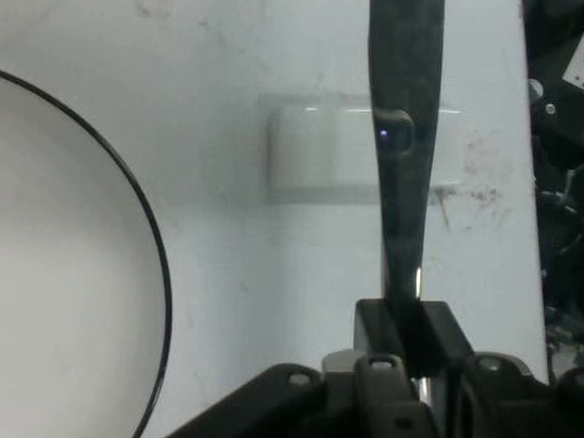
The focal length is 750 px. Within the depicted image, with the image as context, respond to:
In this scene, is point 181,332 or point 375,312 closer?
point 375,312

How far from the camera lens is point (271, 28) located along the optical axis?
0.297 meters

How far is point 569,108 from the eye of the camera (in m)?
0.628

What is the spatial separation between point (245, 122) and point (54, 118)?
0.072 metres

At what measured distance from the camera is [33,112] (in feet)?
0.918

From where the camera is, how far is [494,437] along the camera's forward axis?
119 mm

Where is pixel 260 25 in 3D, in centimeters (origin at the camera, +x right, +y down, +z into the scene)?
(-1.2, -7.6, 29.6)

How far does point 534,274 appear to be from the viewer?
0.309 meters

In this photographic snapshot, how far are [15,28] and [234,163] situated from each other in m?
0.097

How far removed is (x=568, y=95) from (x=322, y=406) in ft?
1.683

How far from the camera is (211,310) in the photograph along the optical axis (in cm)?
29.6

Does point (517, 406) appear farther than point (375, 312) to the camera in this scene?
No

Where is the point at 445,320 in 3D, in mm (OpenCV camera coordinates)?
(34, 22, 167)

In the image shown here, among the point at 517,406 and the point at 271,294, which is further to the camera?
the point at 271,294

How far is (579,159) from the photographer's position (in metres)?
0.646

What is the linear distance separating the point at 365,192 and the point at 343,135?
0.078 feet

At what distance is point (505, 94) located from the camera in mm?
307

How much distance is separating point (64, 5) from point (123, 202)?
0.079 m

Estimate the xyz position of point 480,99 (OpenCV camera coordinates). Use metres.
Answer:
(0.076, -0.048, 0.306)

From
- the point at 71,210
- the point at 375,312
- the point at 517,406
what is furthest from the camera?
the point at 71,210

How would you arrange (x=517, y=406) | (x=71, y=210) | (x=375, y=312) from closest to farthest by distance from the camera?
(x=517, y=406), (x=375, y=312), (x=71, y=210)

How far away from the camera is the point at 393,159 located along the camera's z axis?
17.7 cm

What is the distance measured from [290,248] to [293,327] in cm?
3.1
